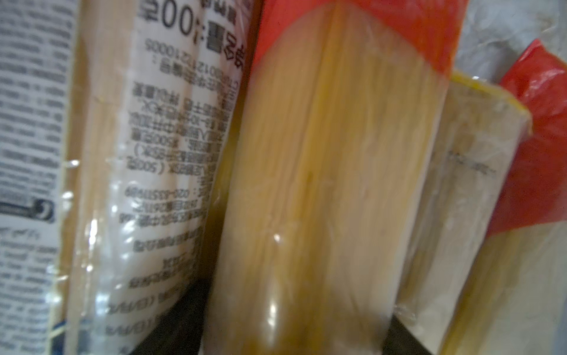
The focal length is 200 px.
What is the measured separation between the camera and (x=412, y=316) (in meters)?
0.092

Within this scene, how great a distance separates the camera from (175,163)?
0.060 meters

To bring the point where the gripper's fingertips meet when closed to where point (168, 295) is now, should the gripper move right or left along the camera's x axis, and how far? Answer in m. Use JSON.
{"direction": "left", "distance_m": 0.037}

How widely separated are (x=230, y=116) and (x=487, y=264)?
0.472 feet

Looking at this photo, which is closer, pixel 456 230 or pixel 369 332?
pixel 369 332

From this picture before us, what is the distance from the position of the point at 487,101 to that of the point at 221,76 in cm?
11.2

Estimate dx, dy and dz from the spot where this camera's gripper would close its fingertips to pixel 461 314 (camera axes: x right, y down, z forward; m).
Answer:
(0.097, 0.018, 0.010)

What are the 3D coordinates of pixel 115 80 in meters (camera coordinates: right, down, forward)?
(-0.043, -0.023, 0.052)

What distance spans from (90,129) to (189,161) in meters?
0.025

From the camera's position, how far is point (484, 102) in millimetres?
86

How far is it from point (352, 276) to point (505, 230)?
0.329 ft

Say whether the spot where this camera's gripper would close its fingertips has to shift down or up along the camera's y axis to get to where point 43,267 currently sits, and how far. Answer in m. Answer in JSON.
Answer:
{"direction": "up", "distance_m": 0.027}

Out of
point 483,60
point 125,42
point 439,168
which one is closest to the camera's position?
point 125,42

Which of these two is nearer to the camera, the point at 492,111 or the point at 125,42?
the point at 125,42

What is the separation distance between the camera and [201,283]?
79 millimetres

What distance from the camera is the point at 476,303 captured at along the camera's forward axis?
10.4 cm

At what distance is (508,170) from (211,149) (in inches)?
5.73

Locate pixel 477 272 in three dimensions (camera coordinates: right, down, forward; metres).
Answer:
(0.104, 0.047, 0.104)

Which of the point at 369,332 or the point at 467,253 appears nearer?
the point at 369,332

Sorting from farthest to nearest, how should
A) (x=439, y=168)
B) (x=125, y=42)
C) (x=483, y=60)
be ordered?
(x=483, y=60)
(x=439, y=168)
(x=125, y=42)

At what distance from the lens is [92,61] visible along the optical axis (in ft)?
0.169

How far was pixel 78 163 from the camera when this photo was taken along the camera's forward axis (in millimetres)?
54

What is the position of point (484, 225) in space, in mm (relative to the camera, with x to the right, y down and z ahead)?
(99, 22, 95)

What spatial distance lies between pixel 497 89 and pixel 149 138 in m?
0.139

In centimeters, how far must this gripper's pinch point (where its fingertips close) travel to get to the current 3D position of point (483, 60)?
17.0

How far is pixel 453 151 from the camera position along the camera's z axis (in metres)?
0.086

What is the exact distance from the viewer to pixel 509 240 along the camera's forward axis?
0.101 m
